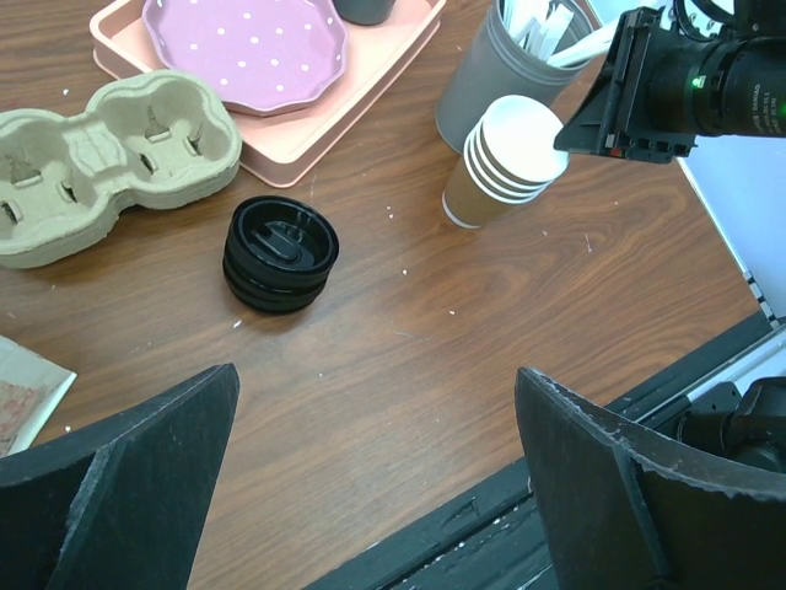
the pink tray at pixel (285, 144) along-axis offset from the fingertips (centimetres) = 35.4
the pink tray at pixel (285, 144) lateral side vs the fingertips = left
